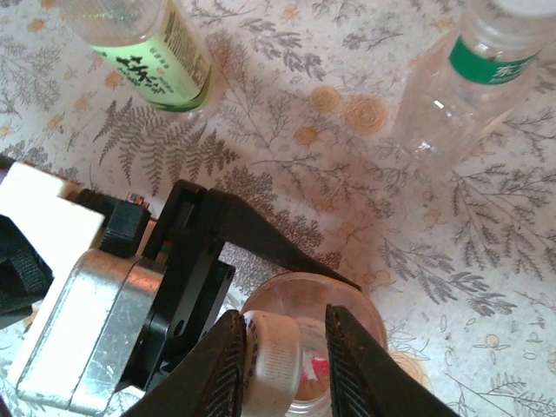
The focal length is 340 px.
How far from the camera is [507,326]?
0.246 meters

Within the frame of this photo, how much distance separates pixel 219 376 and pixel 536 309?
272 millimetres

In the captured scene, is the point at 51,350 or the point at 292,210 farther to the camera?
the point at 292,210

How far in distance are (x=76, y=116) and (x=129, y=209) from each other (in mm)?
322

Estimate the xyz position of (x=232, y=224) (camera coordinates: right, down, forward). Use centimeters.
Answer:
(-2.1, 0.6, 15.5)

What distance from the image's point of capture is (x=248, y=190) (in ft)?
0.999

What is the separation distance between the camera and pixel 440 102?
196 millimetres

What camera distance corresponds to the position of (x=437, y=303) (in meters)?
0.258

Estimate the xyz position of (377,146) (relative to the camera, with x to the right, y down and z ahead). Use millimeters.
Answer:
(85, -57, 293)

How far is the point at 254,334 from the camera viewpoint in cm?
9.4

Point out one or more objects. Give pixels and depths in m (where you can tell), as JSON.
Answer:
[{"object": "green-labelled bottle", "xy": [148, 52], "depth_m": 0.223}, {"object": "green band", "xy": [488, 69]}]

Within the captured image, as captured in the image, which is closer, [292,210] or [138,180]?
[292,210]

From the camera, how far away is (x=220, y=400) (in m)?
0.068

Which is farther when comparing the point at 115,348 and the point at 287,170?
the point at 287,170

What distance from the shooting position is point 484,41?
14.9cm

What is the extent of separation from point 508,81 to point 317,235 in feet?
0.548

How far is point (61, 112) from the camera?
1.185 feet

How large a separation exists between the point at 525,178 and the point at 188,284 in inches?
10.61
